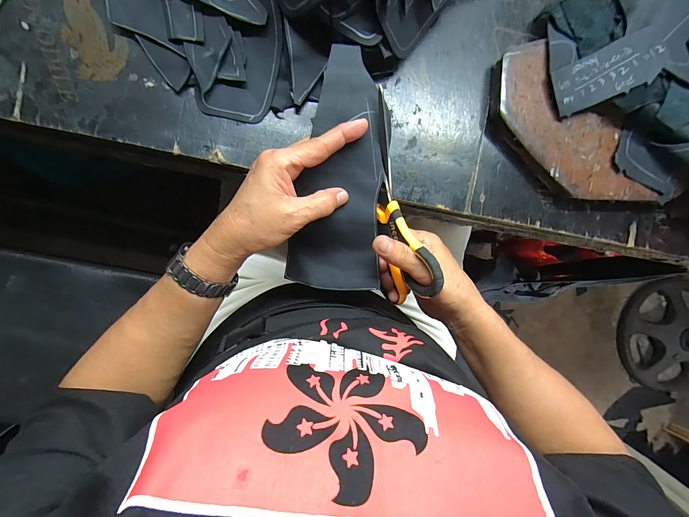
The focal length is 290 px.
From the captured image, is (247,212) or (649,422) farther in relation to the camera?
(649,422)

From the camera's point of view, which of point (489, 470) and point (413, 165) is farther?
point (413, 165)

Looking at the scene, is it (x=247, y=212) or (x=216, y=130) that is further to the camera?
(x=216, y=130)

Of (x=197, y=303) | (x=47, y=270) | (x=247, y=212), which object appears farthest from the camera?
(x=47, y=270)

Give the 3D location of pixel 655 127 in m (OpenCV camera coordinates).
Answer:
(0.331, -0.140, 0.311)

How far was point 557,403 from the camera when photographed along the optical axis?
0.890ft

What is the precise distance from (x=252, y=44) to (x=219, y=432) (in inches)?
12.44

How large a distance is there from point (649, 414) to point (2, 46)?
2019 millimetres

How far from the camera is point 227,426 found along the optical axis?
0.156m

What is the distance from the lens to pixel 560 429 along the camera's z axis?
0.267m

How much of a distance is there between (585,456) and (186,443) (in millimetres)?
324

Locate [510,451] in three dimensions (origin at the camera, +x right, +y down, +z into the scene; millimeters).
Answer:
(96, 112, 169)

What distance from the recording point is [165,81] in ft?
0.890

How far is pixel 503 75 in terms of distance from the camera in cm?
30.7

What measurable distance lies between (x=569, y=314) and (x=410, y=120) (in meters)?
1.245

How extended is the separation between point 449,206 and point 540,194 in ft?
0.371

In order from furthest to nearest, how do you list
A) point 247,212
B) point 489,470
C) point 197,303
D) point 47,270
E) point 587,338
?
point 587,338 → point 47,270 → point 197,303 → point 247,212 → point 489,470

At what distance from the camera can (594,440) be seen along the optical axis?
0.856ft

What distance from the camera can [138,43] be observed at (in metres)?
0.265

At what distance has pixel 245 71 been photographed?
0.909ft

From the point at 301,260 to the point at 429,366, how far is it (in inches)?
6.00

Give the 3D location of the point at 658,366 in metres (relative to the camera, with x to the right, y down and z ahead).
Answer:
(1.278, 0.441, 1.190)

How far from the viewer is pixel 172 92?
0.275 metres
